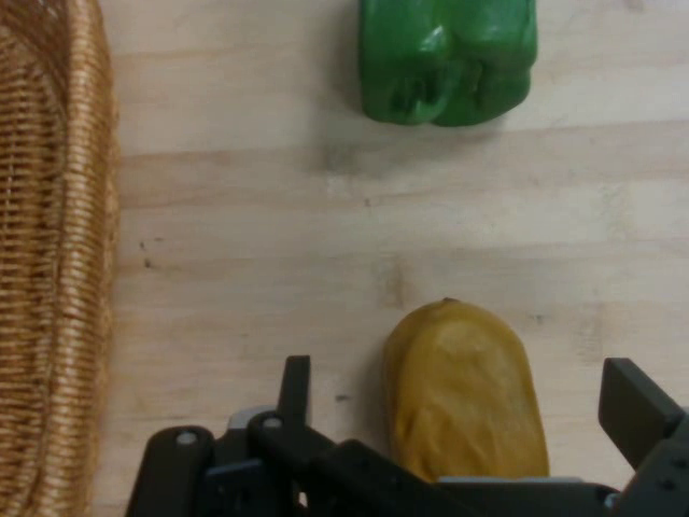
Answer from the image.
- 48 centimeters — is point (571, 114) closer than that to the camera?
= yep
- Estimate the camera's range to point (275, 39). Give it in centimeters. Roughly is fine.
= 30
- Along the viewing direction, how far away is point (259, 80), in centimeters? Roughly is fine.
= 30
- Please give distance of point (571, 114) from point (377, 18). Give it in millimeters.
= 99
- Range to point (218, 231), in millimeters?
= 284
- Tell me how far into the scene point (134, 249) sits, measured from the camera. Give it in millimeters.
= 286
